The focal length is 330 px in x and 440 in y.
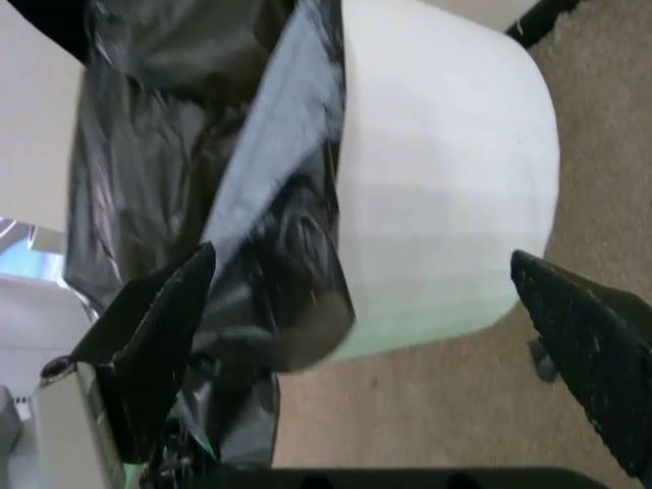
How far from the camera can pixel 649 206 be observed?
0.404 metres

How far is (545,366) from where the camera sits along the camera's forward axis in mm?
445

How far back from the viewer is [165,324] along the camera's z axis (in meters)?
0.085

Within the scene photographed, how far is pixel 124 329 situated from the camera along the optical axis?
0.246 ft

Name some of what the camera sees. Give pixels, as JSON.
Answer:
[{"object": "hanging garbage bag", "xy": [205, 153]}, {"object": "trash bin", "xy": [448, 183]}]

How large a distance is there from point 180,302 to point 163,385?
0.018m

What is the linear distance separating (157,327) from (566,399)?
1.687 feet

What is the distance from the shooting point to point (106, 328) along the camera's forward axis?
2.97 inches

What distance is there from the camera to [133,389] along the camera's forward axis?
2.80 inches

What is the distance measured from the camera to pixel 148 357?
0.077 meters

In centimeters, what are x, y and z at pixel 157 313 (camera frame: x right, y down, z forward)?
(-4.1, 1.2, 8.2)

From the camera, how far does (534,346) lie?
1.502 ft

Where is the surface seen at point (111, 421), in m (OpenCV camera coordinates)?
(-0.044, 0.027, 0.069)

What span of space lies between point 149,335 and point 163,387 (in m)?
0.014
